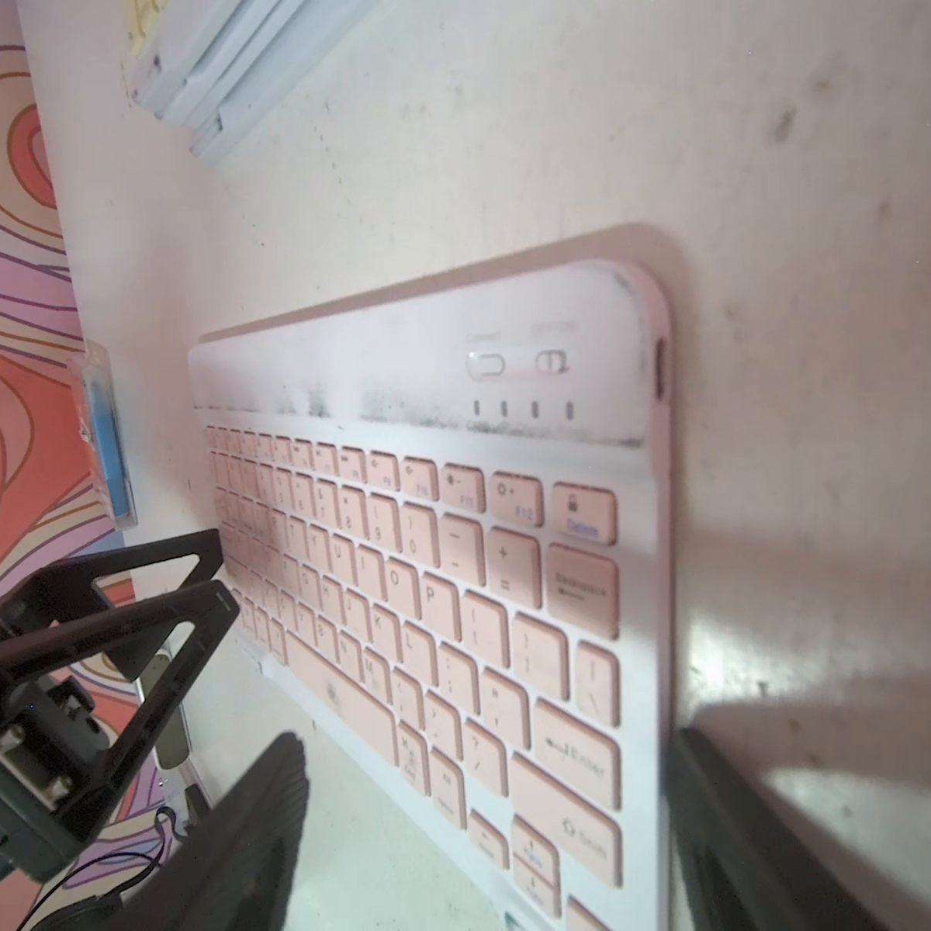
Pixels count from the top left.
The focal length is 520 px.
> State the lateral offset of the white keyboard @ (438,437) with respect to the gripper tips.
left 12 mm
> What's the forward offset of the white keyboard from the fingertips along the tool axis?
54 mm
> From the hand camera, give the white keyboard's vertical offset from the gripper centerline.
up 36 mm
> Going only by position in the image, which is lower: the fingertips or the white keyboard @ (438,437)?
the fingertips
